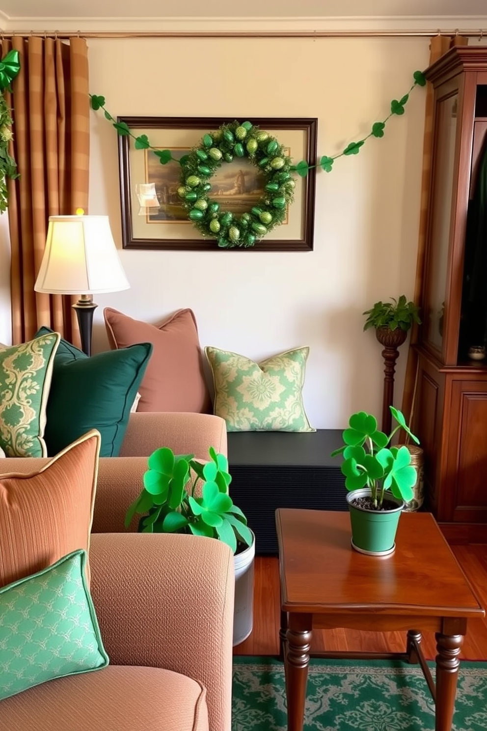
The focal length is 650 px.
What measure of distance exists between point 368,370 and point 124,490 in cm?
171

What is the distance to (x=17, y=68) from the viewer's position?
2.72 meters

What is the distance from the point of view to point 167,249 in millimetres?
3033

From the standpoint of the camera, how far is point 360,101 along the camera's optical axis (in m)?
2.90

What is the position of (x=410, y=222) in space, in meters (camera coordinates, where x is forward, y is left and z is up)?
(3.03, -0.78, 0.67)

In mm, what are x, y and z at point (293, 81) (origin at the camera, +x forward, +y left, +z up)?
(2883, -225, 1266)

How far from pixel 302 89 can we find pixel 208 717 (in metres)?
2.52

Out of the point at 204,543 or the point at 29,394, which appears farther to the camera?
the point at 29,394

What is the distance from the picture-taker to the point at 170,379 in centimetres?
288

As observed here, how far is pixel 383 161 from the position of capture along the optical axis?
2.97m

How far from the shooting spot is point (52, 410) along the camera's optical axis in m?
2.02

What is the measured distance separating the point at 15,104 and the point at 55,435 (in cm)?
164

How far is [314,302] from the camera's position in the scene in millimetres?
3105

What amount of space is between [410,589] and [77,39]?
2.56 metres

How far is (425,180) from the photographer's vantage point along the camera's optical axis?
115 inches

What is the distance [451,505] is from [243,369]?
3.55 ft

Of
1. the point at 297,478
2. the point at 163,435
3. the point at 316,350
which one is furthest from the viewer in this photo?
the point at 316,350

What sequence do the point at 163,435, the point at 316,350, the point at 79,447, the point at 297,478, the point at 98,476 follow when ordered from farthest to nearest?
1. the point at 316,350
2. the point at 297,478
3. the point at 163,435
4. the point at 98,476
5. the point at 79,447

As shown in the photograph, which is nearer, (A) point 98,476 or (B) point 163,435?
(A) point 98,476

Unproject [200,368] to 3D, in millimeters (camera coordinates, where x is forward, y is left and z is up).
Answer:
(3043, 202, -13)

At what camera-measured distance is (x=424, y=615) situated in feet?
4.87

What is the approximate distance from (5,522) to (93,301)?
6.45ft

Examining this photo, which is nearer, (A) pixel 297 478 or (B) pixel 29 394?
(B) pixel 29 394
